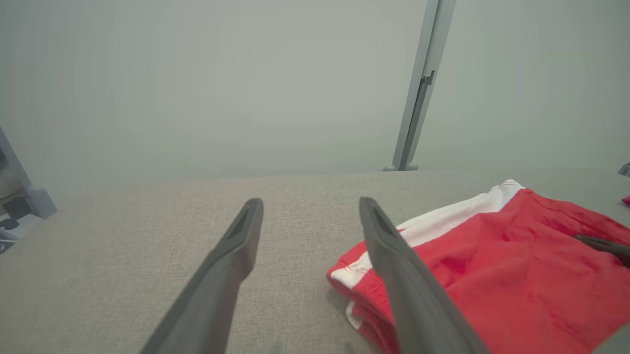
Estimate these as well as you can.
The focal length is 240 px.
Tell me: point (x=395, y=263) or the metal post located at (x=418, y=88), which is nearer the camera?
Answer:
That's point (x=395, y=263).
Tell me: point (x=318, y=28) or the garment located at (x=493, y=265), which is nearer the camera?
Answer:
That's the garment located at (x=493, y=265).
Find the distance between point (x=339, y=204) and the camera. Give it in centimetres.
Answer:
It's roughly 31.6 centimetres from the lens.
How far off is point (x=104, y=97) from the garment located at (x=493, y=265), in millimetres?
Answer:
Looks like 748 millimetres.
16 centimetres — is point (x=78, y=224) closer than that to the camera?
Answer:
No.
